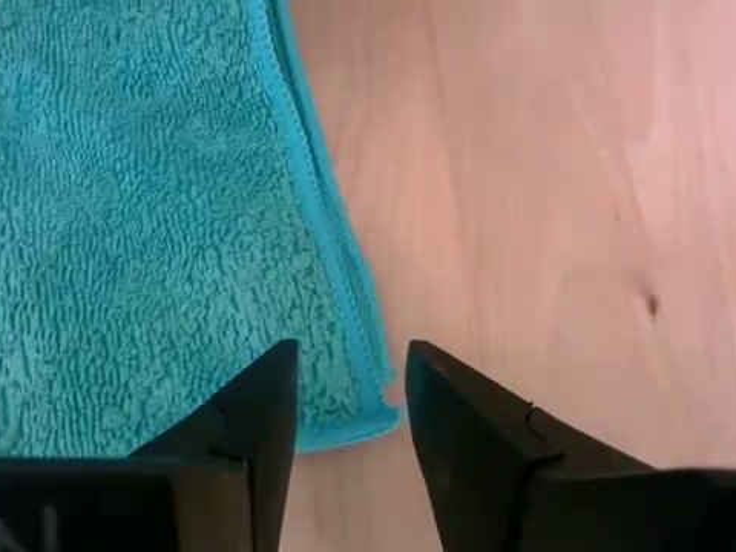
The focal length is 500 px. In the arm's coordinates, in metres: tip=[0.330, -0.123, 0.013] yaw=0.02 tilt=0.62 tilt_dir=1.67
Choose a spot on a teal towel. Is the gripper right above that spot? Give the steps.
Teal towel: pixel (82, 236)
Going straight down, the gripper lands at: (350, 373)
Gap right in the picture ≈ -0.073 m
Gap up in the picture ≈ 0.038 m
Picture right, in the arm's axes = (cos(yaw), sin(yaw)) = (cos(0.02), sin(0.02)) = (1.000, 0.020)
Picture up, in the arm's axes = (-sin(yaw), cos(yaw)) = (-0.020, 1.000)
Move = gap right * picture right + gap up * picture up = -0.073 * (1.000, 0.020) + 0.038 * (-0.020, 1.000) = (-0.074, 0.037) m
Goal = tip + move = (0.330, -0.123) + (-0.074, 0.037) = (0.256, -0.086) m
Distance to move = sqrt((-0.074)^2 + 0.037^2) = 0.083 m
Lined up (within 0.02 m)? 0.083 >= 0.02, so no
